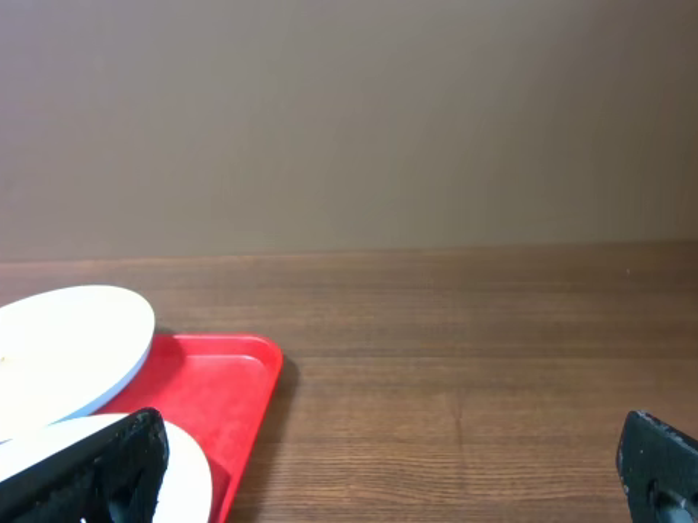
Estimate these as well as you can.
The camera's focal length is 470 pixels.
**Question:** Current distance from fingertips to the plate seen at (45, 356)? Reply in plain English.
**Answer:** roughly 44.7cm

**Question:** Depth to the large red plastic tray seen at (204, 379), please. Reply in plain English.
**Answer:** I'd say 39.5cm.

**Question:** Measure the sideways offset of the large red plastic tray from the jaws. Reply in plain English.
**Answer:** Estimate: 16.0cm to the left.

